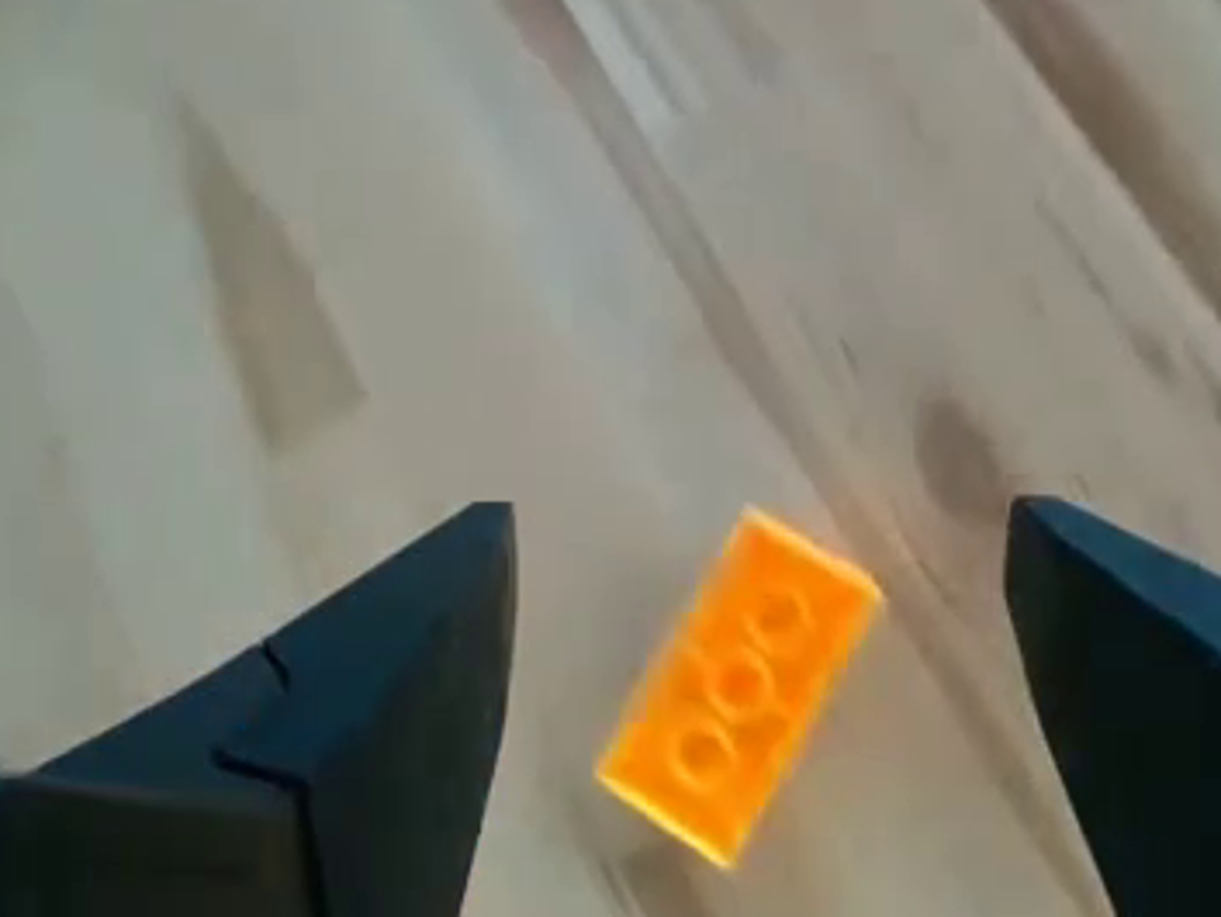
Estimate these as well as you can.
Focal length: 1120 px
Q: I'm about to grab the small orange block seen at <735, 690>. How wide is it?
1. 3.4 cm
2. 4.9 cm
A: 1. 3.4 cm
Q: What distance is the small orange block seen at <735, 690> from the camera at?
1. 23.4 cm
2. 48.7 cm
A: 1. 23.4 cm
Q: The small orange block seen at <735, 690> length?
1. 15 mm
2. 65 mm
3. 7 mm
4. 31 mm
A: 2. 65 mm
